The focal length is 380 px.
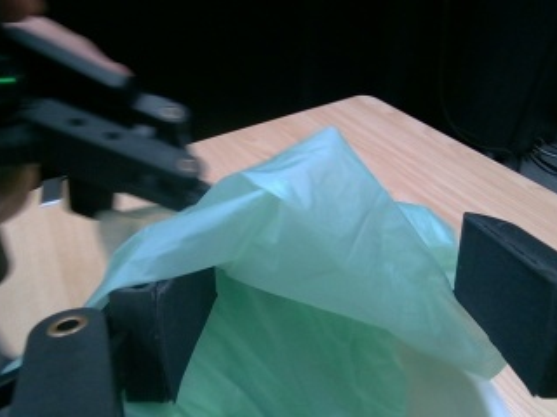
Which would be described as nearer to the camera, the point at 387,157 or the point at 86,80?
the point at 86,80

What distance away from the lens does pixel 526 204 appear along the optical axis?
0.421 meters

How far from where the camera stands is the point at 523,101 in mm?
1351

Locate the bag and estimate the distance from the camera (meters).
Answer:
[315, 235], 0.092 meters

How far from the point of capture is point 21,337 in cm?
30.9

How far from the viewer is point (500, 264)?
0.079 metres

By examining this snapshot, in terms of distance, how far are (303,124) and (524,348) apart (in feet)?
1.705

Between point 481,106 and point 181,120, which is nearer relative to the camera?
point 181,120

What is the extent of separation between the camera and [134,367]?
0.070 meters

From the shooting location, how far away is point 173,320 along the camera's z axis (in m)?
0.073

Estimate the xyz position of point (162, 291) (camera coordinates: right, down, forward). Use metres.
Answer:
(-0.021, 0.015, 0.069)

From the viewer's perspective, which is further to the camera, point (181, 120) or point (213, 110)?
point (213, 110)

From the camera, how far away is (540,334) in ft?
0.221

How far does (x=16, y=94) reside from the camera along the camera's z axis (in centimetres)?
10.4

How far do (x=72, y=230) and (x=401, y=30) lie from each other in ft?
4.083

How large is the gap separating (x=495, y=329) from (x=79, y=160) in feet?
0.372

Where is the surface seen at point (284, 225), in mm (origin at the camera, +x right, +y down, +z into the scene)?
(2, 4, 91)

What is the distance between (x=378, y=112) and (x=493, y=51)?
1032mm
